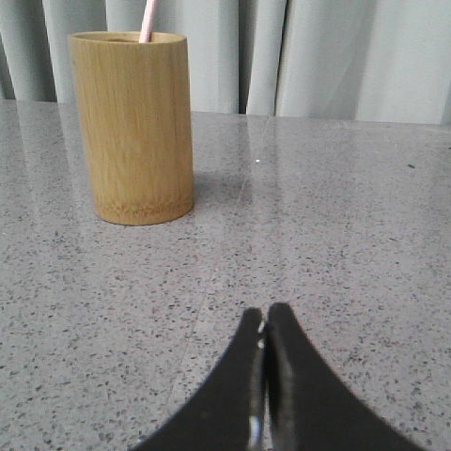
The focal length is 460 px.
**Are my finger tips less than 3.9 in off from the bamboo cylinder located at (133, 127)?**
no

